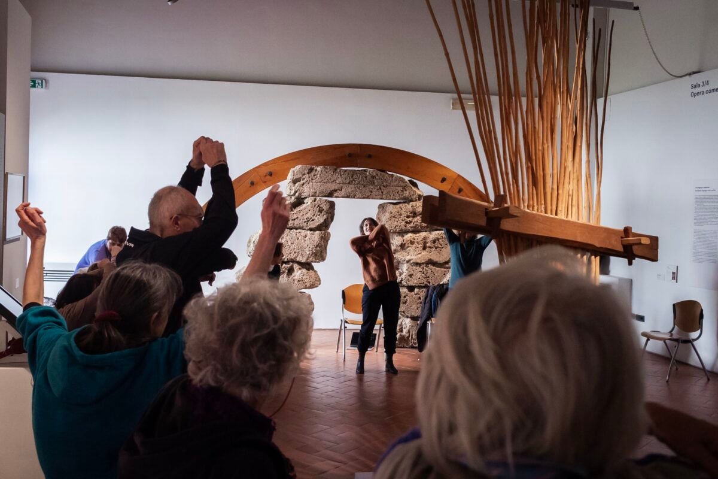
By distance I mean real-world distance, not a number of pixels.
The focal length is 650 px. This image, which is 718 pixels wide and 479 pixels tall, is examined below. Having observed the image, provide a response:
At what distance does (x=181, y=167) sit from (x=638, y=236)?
804cm

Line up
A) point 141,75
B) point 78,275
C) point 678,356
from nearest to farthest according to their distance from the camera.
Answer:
point 78,275, point 678,356, point 141,75

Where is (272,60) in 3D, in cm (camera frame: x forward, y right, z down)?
(911, -120, -249)

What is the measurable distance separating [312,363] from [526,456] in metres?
6.61

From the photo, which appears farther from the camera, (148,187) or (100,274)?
(148,187)

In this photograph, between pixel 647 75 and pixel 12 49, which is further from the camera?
pixel 647 75

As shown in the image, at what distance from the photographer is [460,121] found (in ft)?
31.7

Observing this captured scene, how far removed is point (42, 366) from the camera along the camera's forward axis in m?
1.62

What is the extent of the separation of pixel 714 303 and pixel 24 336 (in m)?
7.16

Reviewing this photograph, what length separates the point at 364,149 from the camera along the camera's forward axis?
711cm

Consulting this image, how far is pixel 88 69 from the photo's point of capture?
352 inches

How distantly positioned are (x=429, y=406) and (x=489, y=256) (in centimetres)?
964

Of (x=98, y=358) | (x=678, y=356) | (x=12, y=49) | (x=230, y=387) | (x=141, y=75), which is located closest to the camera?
(x=230, y=387)

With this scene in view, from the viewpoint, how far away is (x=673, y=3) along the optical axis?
7.63m

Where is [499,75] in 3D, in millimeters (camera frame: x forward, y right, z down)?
(1717, 369, -429)

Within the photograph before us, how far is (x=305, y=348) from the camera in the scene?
4.30 ft

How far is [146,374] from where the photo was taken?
62.4 inches

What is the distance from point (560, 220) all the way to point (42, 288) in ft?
5.12

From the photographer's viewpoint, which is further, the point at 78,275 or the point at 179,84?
the point at 179,84

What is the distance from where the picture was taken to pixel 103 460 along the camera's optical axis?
5.25 feet

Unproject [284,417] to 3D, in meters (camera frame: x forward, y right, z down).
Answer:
(5.06, -0.58, 1.38)

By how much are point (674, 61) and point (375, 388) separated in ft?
17.0

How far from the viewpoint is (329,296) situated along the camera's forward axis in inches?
374
